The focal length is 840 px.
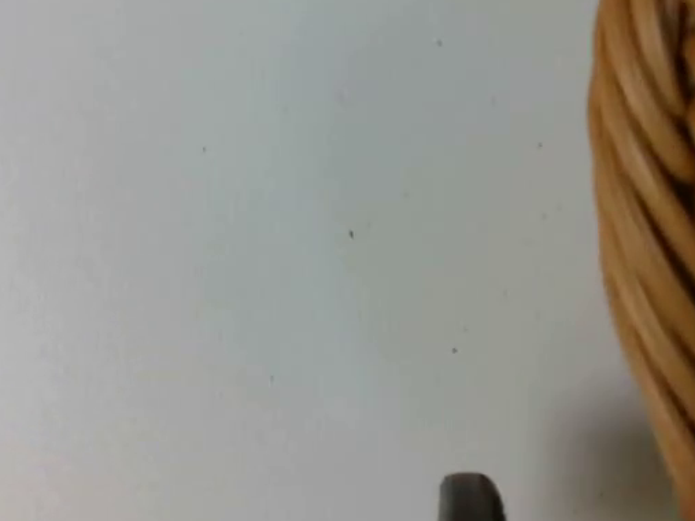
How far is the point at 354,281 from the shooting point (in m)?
0.15

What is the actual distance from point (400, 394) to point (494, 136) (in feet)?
0.16

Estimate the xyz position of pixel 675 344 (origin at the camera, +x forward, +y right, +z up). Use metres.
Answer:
(0.102, 0.040, -0.010)

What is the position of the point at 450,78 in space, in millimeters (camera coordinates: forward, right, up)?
(151, 18, 32)

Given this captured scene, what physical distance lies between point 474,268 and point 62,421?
0.08 metres

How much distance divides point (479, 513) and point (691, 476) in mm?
26

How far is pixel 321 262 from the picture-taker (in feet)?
0.50

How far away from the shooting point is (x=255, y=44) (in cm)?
15.4

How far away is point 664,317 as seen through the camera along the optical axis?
4.05 inches

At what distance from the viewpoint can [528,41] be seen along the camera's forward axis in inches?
5.91

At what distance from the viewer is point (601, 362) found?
149 mm

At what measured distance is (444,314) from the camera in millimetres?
151

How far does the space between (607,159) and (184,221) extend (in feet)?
0.25

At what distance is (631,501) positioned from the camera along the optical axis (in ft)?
0.49

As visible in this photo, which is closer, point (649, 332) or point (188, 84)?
point (649, 332)

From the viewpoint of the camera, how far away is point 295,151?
0.500 ft

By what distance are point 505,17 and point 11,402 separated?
11.1cm

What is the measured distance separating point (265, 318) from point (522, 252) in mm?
48

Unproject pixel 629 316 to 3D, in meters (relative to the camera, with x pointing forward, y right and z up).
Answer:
(0.106, 0.036, -0.007)

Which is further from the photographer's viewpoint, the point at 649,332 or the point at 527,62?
the point at 527,62
